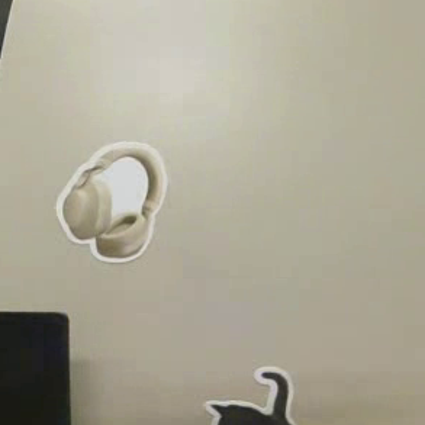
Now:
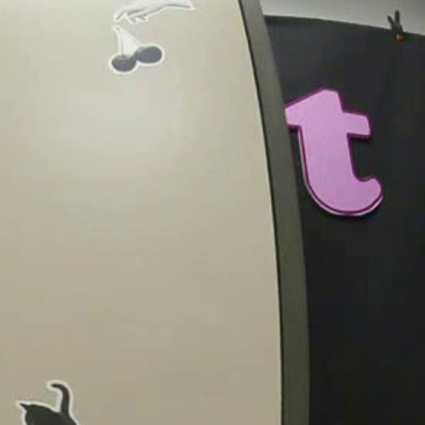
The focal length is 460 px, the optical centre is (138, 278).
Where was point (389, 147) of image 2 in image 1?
out of view
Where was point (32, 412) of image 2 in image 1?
[230, 417]
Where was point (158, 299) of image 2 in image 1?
[404, 247]
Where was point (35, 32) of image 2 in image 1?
out of view
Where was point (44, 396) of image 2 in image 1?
[250, 392]
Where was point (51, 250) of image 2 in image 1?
[253, 176]
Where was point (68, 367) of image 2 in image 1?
[285, 345]
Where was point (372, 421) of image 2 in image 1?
out of view
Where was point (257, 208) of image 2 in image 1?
out of view
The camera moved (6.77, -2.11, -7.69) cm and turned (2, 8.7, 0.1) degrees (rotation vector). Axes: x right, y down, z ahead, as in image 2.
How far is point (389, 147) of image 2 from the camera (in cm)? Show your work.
Same point in image 1: out of view, so can't triangulate
Estimated depth ≈ 65.7 cm
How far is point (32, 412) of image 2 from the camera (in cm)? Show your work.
Same point in image 1: (230, 417)
Lens distortion: too large to triangulate
Estimated depth ≈ 24.3 cm
